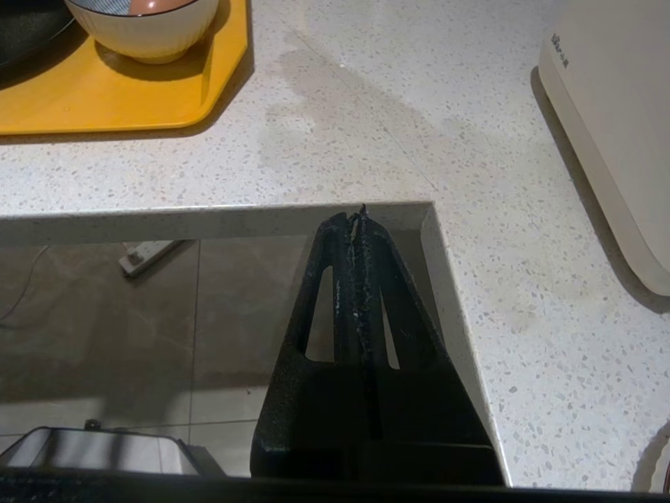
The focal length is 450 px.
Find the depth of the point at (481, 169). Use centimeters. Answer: Roughly 32.8 cm
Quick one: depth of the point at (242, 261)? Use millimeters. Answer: Roughly 1373 mm
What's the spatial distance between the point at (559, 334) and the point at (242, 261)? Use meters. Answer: Roughly 1.179 m
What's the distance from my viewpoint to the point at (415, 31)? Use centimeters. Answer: Roughly 38.8 cm
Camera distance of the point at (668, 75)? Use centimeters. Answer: Roughly 24.7 cm
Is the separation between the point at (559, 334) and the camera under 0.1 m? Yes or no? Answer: No
